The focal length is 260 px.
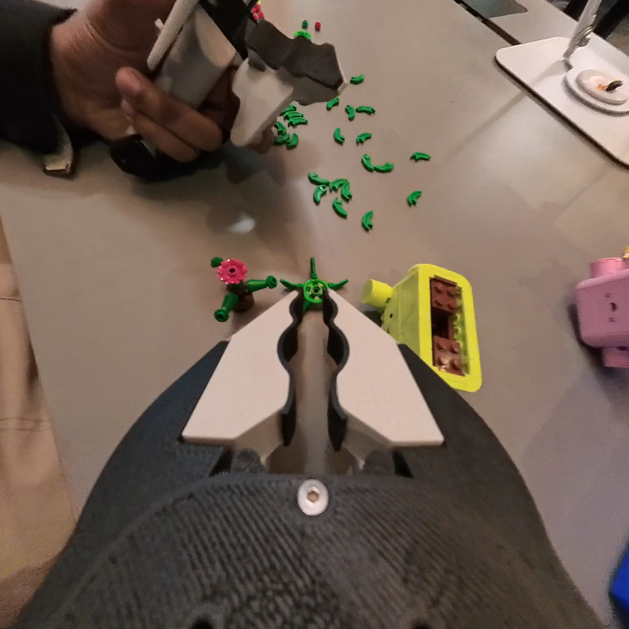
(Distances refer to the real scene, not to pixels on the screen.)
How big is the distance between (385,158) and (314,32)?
0.687 ft

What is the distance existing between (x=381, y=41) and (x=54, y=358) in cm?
45.2

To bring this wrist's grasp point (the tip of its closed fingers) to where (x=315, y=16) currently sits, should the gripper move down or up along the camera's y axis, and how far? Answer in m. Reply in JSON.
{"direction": "up", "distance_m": 0.346}

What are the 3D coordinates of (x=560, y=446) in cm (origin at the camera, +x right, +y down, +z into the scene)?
(14.7, 7.9, 15.8)

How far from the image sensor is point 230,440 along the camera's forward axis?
0.063 m

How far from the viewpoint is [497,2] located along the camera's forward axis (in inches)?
15.74

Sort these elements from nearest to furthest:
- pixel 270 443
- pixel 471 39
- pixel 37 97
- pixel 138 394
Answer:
pixel 270 443 → pixel 138 394 → pixel 37 97 → pixel 471 39

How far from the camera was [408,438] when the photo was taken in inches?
2.52

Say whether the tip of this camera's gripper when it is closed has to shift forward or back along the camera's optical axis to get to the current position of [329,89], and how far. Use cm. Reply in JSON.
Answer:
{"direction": "back", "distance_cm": 3.4}

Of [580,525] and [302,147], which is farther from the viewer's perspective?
[302,147]

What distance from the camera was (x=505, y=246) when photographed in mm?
215

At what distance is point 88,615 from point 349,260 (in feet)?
0.605

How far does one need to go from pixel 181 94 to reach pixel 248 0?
0.314 ft

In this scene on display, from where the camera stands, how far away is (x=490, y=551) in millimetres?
43

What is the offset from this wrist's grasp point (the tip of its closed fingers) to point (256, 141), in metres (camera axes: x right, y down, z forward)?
(-0.041, -0.109, 0.036)

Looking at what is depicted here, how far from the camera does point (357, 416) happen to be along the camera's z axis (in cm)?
6.9

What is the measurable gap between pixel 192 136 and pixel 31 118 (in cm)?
10.7

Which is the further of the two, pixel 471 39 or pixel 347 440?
pixel 471 39

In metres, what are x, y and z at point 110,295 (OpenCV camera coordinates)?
(-0.125, -0.012, 0.162)

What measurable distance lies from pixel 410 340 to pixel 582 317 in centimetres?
14.9

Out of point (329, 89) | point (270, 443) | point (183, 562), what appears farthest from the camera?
point (329, 89)

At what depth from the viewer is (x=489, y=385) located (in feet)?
0.552

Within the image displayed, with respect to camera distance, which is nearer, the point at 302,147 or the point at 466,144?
the point at 302,147

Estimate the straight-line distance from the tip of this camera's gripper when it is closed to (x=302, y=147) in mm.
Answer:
154

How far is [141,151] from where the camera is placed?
17.4cm

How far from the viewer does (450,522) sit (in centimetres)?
4.7

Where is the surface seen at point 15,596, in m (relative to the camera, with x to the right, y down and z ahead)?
(-0.159, 0.149, 0.140)
